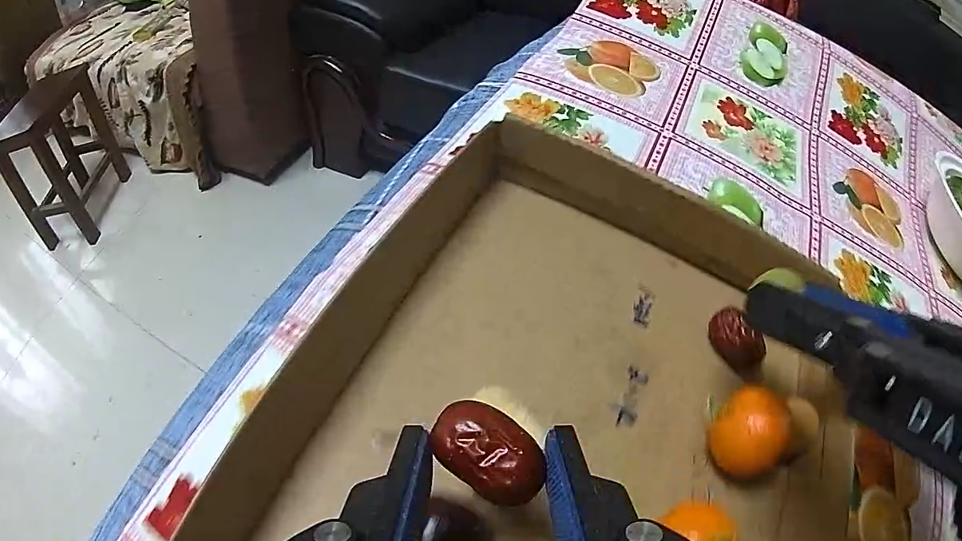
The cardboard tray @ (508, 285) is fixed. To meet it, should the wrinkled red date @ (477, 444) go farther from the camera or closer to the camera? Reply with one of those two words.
farther

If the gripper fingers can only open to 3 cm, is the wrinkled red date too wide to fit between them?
nope

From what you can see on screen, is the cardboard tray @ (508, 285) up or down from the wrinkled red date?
up

